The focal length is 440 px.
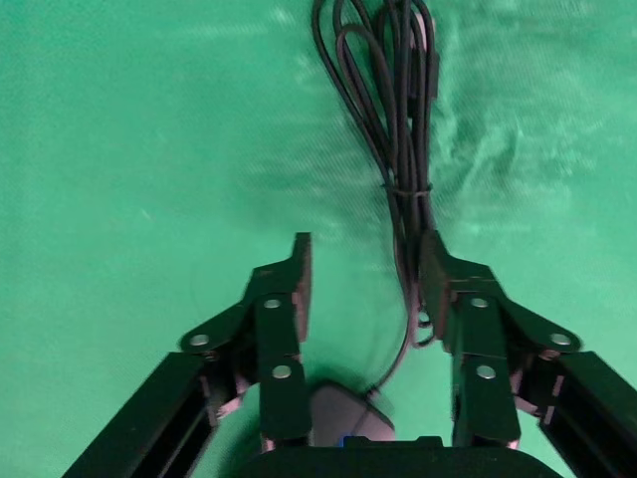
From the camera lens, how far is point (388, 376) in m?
0.205

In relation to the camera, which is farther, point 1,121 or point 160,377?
point 1,121

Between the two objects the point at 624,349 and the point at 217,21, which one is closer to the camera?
the point at 217,21

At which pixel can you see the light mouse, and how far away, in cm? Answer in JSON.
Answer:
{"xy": [351, 414], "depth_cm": 20.0}

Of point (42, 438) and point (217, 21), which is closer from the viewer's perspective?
point (217, 21)

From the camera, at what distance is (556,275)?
19.6cm

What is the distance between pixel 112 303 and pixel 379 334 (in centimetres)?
11.5

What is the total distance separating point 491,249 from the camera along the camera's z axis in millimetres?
188

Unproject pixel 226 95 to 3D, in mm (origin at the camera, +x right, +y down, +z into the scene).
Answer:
(-33, -52, 159)

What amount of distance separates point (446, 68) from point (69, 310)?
0.177 meters

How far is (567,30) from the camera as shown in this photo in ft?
0.531

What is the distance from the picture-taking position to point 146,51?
0.501ft

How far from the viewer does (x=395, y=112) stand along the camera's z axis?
159mm

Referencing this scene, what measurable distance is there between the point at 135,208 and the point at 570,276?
0.631 ft

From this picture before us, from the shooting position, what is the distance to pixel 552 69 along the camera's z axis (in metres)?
0.166

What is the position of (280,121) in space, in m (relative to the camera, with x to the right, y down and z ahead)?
(-0.014, -0.044, 0.164)

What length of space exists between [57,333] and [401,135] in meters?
0.160

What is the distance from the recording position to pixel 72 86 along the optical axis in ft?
0.507
